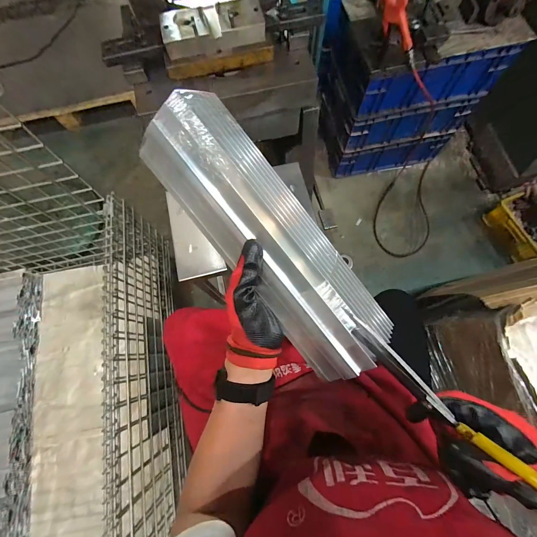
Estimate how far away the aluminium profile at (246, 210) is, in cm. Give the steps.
Edge pixels: (161, 105), (373, 366)
True span ~ 35.3 cm
Span in the image = sqrt((373 - 161)**2 + (366 - 105)**2) = 336 px
Focal length ~ 280 px
Depth = focal length * true span / span in the image = 280 * 35.3 / 336 = 29.4 cm
